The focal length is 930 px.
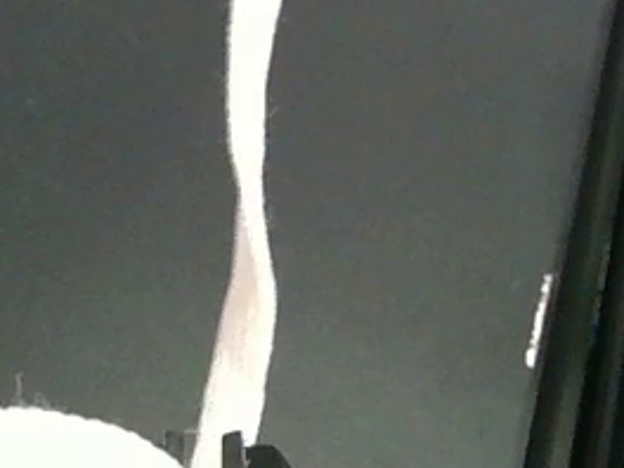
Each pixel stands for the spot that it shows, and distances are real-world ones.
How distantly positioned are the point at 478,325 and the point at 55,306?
0.15 m

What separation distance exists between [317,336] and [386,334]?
0.087 ft

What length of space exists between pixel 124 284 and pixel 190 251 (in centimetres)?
2.6

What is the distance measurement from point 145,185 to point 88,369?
0.209 ft

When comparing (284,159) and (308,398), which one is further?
(284,159)

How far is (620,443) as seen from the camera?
0.34 m

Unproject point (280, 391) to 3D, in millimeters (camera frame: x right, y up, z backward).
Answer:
(-10, -46, -279)

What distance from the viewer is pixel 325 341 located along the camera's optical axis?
0.30 m

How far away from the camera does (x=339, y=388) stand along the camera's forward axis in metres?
0.29

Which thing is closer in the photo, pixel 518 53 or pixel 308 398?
pixel 308 398

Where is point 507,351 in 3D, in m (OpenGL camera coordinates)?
(0.066, -0.040, -0.334)

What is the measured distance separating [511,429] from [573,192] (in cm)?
11.5

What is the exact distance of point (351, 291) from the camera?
0.31 m

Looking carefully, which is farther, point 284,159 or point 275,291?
point 284,159

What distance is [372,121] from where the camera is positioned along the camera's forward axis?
0.35m

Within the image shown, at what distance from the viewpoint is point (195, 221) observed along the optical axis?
289 millimetres

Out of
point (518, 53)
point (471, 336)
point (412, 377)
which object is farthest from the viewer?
point (518, 53)

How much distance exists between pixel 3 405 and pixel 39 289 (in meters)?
0.03

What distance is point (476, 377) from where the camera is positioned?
322mm

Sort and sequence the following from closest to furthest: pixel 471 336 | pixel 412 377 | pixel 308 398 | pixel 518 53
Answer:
1. pixel 308 398
2. pixel 412 377
3. pixel 471 336
4. pixel 518 53

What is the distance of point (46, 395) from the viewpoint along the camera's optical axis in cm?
24.1

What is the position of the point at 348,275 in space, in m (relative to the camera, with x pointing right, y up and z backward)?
(0.011, -0.013, -0.312)

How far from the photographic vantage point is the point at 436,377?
12.31 inches
